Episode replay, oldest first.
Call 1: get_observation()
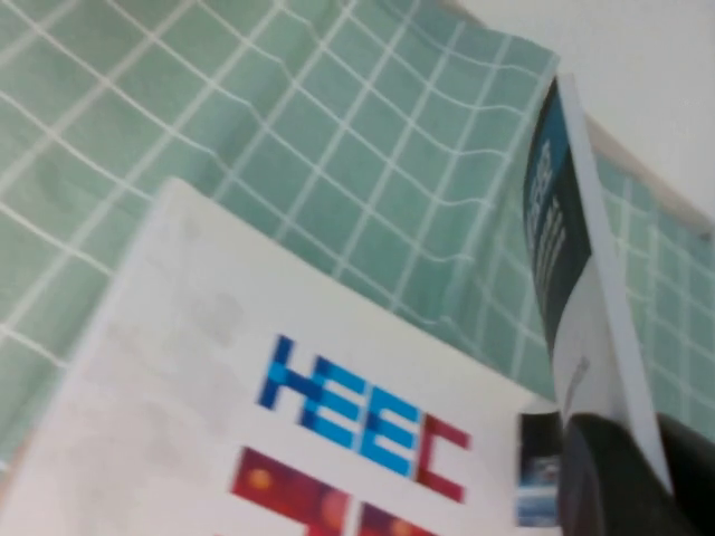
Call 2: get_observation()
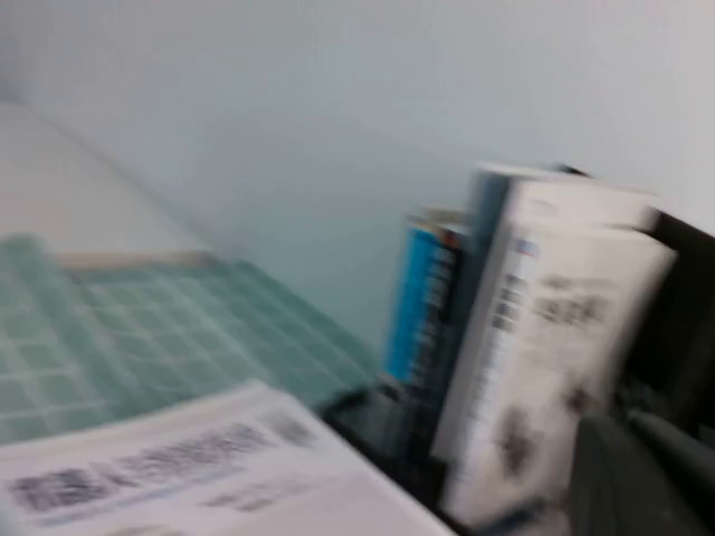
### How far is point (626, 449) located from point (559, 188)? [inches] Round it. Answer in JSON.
{"value_in": 12}

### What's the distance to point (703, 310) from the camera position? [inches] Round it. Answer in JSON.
{"value_in": 17}

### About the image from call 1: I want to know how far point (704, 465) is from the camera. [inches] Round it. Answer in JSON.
{"value_in": 4}

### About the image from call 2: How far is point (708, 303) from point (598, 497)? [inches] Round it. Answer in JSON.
{"value_in": 15}

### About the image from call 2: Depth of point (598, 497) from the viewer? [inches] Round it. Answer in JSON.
{"value_in": 4}

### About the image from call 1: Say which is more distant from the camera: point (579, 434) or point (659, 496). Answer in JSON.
{"value": "point (579, 434)"}

